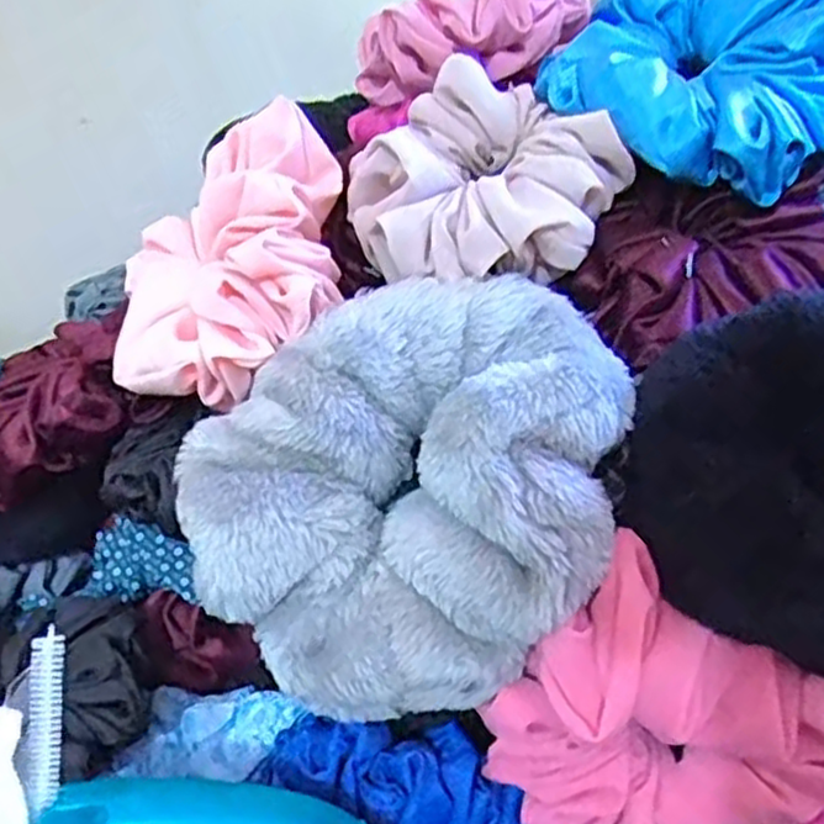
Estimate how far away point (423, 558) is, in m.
0.243
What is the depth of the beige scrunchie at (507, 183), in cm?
31.2
